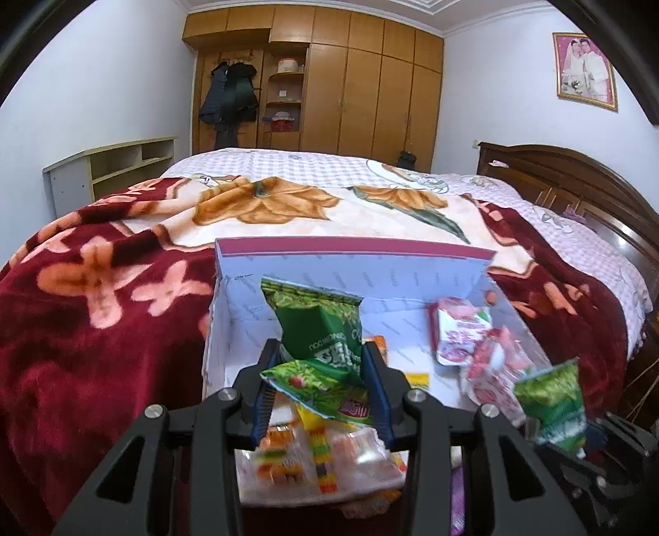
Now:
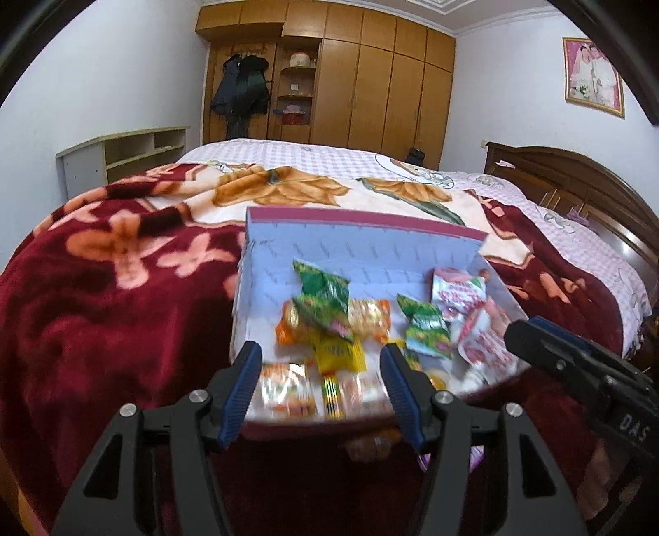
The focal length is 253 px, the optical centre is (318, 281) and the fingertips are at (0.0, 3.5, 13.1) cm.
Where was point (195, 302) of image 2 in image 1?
[168, 345]
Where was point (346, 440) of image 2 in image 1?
[340, 504]
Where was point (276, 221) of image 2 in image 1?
[251, 254]
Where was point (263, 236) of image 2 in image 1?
[238, 271]
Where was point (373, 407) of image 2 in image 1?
[370, 469]
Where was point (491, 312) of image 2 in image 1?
[506, 346]
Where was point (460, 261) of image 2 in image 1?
[464, 282]
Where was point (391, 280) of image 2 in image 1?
[387, 308]
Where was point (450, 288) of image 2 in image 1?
[458, 327]
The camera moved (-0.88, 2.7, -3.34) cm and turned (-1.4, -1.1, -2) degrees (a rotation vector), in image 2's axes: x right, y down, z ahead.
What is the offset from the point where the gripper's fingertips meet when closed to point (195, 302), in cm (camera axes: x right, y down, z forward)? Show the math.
Same point in image 1: (168, 345)
Lens distortion: too large to triangulate
Estimated depth ≈ 20.9 cm
Right of the camera ≈ -11.2 cm
Down from the camera ≈ 1.9 cm
From the fingertips = (right, down, depth) − fingertips = (-11.2, 1.9, 20.9) − (0.0, 3.5, 13.1) = (-11.2, -1.6, 7.8) cm
Between the fingers? no
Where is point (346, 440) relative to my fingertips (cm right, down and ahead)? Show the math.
Same point in image 1: (340, 504)
Lens distortion: too large to triangulate
Estimated depth ≈ 15.2 cm
Right of the camera ≈ 2.0 cm
Down from the camera ≈ 11.2 cm
From the fingertips = (right, down, depth) − fingertips = (2.0, 11.2, 15.2) − (0.0, 3.5, 13.1) = (2.0, 7.7, 2.1) cm
Between the fingers? no
